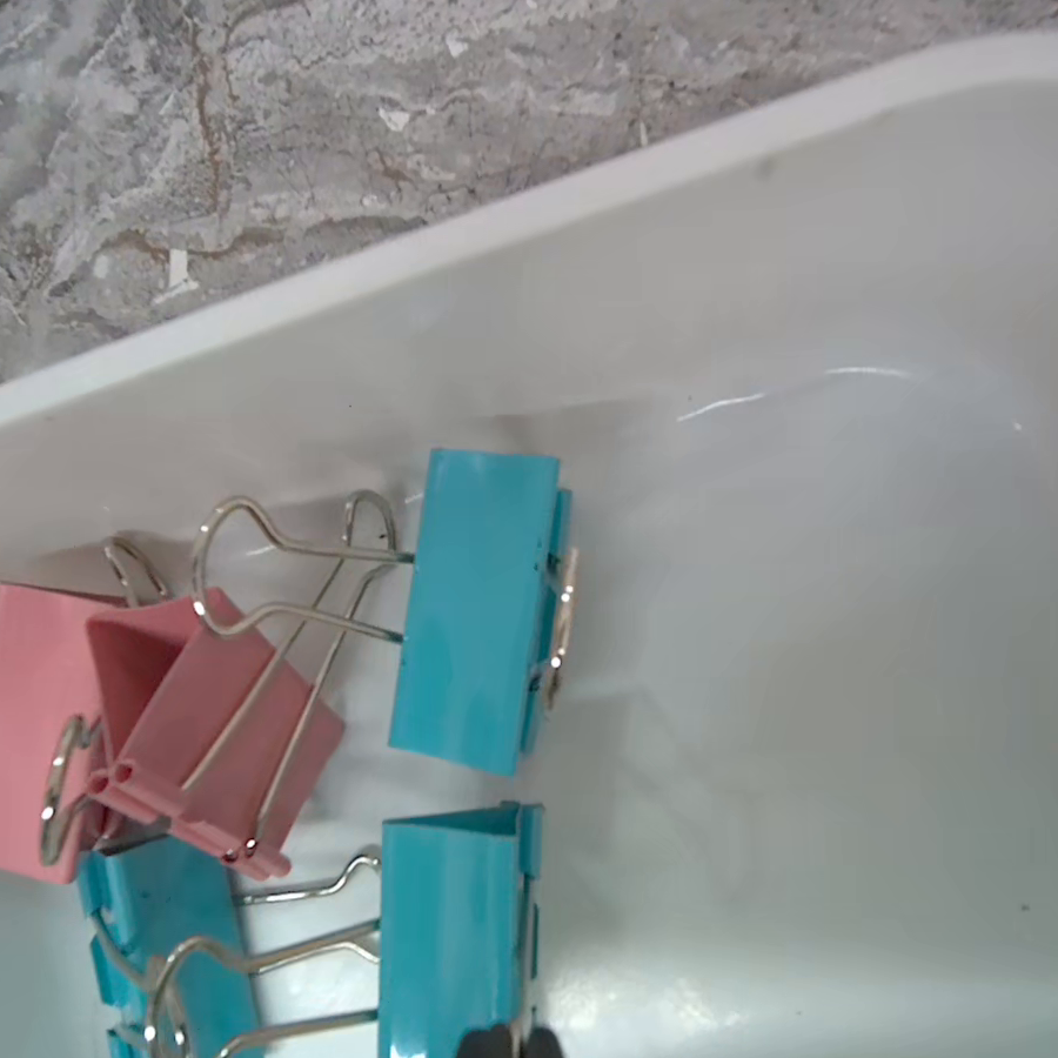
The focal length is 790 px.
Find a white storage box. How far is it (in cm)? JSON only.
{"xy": [655, 175], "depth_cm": 10.1}
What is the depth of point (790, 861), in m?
0.157
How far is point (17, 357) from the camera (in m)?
0.195
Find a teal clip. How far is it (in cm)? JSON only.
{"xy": [453, 977], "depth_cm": 13.3}
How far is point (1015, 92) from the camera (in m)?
0.095
